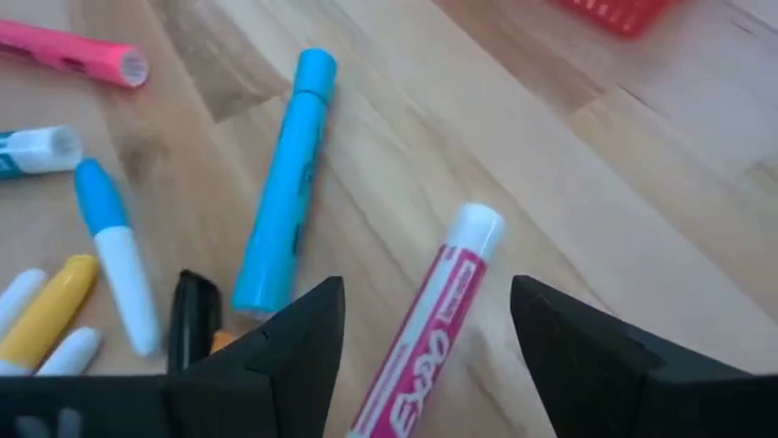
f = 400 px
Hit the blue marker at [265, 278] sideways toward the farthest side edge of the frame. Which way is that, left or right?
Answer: right
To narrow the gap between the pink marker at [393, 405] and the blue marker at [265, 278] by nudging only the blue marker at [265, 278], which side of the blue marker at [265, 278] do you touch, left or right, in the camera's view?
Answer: left
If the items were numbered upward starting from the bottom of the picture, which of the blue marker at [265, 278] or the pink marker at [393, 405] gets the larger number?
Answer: the blue marker
